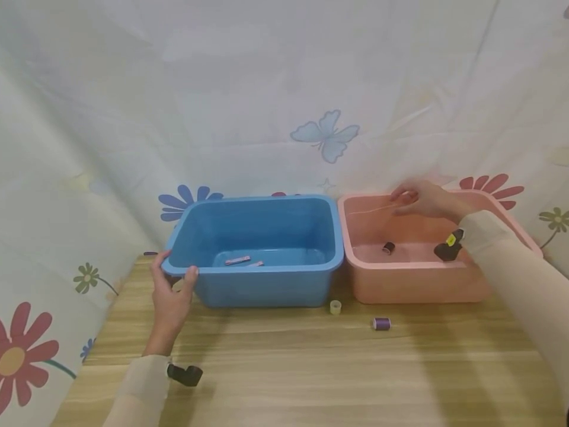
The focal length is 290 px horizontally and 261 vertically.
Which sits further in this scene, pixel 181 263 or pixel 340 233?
pixel 181 263

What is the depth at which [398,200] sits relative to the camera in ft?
2.100

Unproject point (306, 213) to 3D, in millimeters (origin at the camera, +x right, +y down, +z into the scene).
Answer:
(53, 0, 688)

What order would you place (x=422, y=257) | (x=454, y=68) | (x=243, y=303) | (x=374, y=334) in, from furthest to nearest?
(x=422, y=257), (x=243, y=303), (x=374, y=334), (x=454, y=68)

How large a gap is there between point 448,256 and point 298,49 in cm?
42.3

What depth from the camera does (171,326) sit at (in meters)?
0.472

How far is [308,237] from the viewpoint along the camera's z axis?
727 millimetres

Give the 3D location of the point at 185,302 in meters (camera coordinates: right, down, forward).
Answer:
(-0.165, 0.165, 0.484)

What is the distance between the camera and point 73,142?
52.0 centimetres

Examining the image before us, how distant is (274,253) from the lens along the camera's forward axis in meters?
0.740

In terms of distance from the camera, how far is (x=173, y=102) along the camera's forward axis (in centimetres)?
48.0

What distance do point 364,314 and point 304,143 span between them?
0.400m

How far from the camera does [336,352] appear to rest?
542 mm

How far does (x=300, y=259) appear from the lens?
732 millimetres

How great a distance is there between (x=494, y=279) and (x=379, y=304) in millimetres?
255

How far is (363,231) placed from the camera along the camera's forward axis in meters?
0.725

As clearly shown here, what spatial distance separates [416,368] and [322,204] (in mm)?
388

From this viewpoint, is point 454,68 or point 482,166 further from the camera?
point 482,166

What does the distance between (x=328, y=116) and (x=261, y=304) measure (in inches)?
17.07

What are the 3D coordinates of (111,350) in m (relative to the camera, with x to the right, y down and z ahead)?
(-0.358, 0.313, 0.599)

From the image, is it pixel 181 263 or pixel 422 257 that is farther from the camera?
pixel 422 257

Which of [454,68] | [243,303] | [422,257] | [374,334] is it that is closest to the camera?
[454,68]

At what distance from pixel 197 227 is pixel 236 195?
0.399ft
